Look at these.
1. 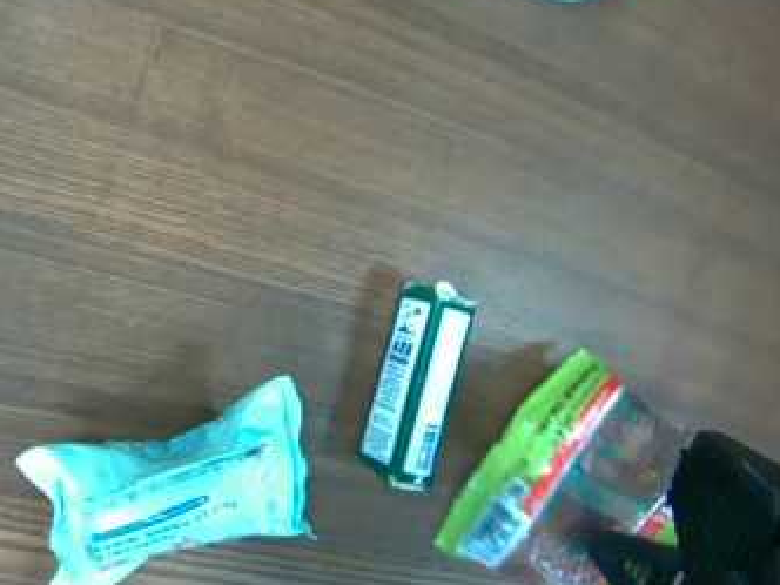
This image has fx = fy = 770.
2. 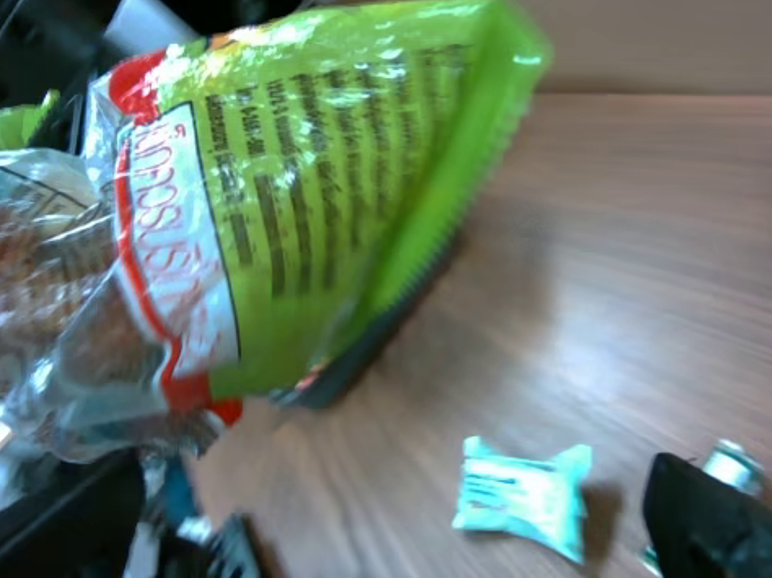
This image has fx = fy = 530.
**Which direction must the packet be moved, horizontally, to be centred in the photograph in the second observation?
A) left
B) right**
A) left

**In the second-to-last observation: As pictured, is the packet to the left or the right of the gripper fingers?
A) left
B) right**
A) left

